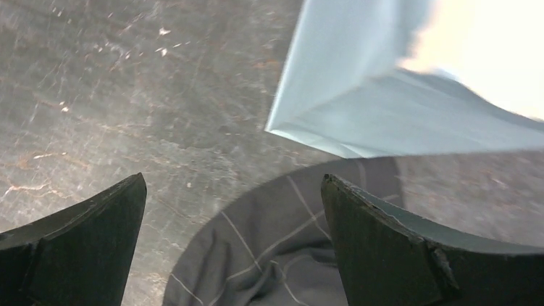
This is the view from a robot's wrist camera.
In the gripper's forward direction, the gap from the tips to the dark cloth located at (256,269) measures 3 cm.
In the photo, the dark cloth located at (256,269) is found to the right of the gripper.
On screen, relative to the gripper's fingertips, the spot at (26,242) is lower.
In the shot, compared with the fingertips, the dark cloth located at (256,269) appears lower.
